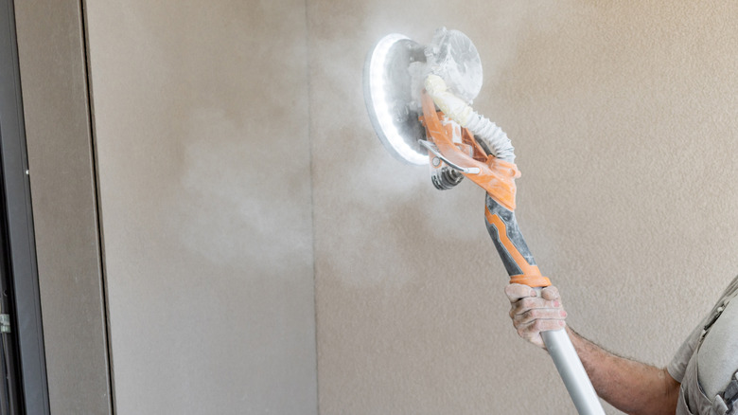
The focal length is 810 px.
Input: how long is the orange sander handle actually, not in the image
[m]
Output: 0.39
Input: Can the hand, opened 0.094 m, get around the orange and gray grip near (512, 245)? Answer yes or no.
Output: yes
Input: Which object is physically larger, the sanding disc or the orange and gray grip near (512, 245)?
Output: sanding disc
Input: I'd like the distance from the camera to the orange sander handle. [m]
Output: 1.36
